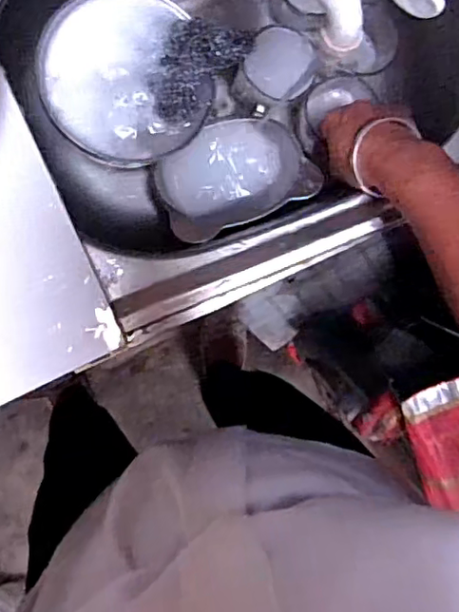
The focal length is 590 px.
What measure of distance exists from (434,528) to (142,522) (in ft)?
0.576

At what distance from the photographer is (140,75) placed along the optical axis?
49.5 centimetres

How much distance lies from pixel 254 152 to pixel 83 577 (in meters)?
0.388

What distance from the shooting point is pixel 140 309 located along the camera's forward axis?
1.505 feet

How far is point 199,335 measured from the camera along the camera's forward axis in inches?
46.51

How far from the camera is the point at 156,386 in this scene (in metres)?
1.174

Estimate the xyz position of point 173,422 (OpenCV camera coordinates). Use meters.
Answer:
(-0.109, 0.212, 1.175)

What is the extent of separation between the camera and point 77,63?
0.480 metres

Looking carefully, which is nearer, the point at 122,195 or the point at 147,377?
the point at 122,195

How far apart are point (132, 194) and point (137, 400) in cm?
66.5

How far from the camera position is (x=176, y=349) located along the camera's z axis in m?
1.169

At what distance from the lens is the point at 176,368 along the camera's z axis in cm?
116.9

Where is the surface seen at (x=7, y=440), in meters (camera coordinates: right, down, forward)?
(-0.441, 0.257, 1.212)

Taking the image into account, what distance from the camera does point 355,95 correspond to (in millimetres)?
553

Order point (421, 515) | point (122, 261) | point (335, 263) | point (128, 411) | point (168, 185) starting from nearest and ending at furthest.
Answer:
point (421, 515), point (122, 261), point (168, 185), point (335, 263), point (128, 411)

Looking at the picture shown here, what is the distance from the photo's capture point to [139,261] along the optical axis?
0.465 meters

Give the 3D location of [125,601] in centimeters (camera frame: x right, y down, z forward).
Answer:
(-4.0, 11.0, 24.8)

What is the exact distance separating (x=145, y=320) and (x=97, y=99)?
0.198 m

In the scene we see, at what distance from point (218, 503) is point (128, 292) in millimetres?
171

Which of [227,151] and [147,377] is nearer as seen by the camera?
[227,151]

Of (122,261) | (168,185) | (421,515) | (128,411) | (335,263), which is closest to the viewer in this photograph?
(421,515)

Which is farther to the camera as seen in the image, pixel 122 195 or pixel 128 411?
pixel 128 411

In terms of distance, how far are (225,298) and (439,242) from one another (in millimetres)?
174
